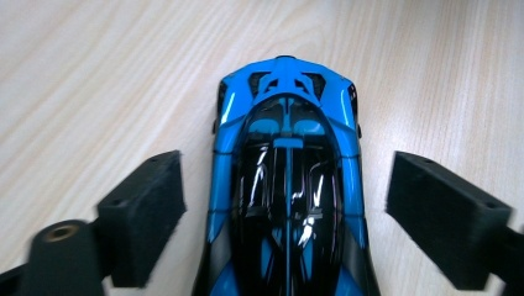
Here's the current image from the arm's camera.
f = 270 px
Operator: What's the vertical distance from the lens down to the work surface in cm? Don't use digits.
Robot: thirteen centimetres
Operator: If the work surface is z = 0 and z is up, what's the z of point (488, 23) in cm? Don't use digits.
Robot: zero centimetres
